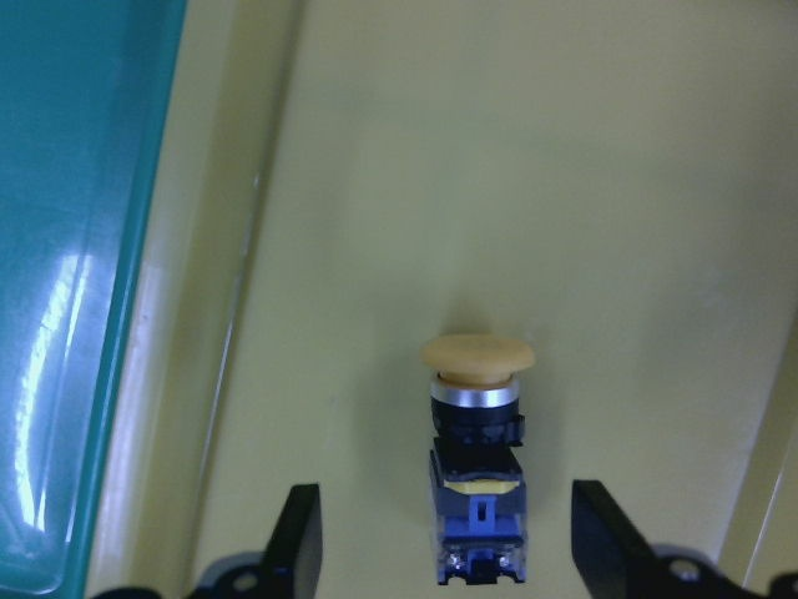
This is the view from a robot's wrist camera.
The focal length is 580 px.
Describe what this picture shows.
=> A push-button switch with a yellow-orange cap and a blue and black body lies on a pale yellowish surface between two dark gripper fingers, with part of a teal container at the left.
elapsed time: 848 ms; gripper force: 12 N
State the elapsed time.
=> The elapsed time is 848 ms.
how far forward along the gripper's pointing direction is the yellow button located at (x=473, y=462) relative to the finger tips
Report lengths in centimeters.
=> 2.2
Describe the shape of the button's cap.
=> Round, like a mushroom head
what's the side-to-side gap from the fingers to the yellow button located at (x=473, y=462)
Report lengths in centimeters.
=> right: 1.0
